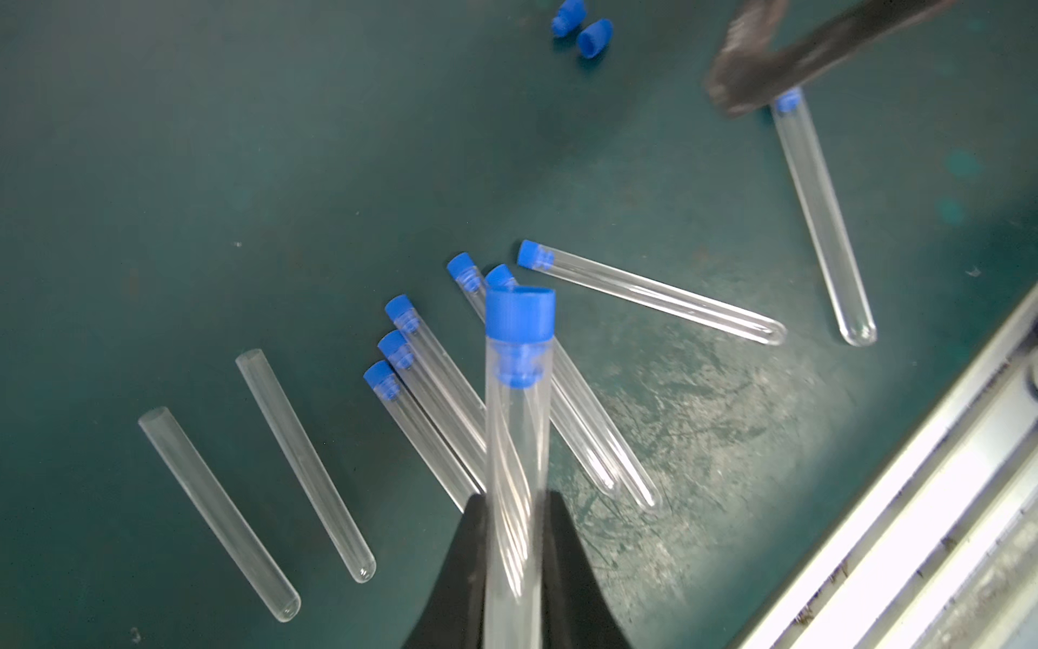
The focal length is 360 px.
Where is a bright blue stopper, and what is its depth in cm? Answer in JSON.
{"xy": [380, 377], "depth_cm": 22.1}
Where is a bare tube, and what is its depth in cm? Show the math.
Location: (160, 426)
Edges: (149, 411), (293, 616)
Apparent span = sqrt((293 - 149)^2 + (616 - 411)^2) = 251 px
True span: about 15.2 cm
Depth = focal length * true span / apparent span = 360 * 15.2 / 251 = 21.8 cm
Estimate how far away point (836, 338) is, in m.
0.209
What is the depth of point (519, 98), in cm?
23.9
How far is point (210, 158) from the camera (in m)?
0.250
